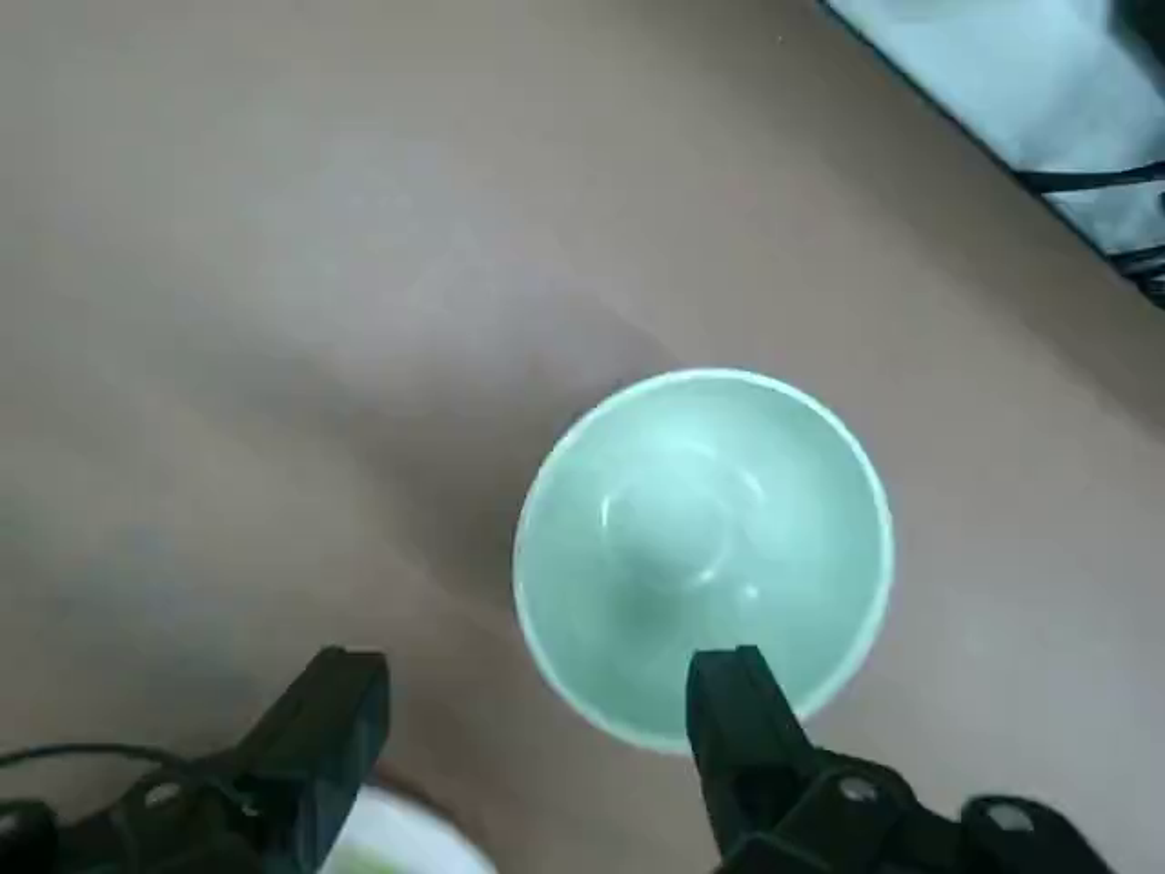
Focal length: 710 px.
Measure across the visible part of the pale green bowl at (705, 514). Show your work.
Physical size: about 12.4 cm
Edges: (517, 605), (887, 503)
Size in pixels = sqrt((887 - 517)^2 + (605 - 503)^2) = 384 px
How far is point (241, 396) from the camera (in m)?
0.247
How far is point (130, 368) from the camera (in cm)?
24.1
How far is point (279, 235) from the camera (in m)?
0.244
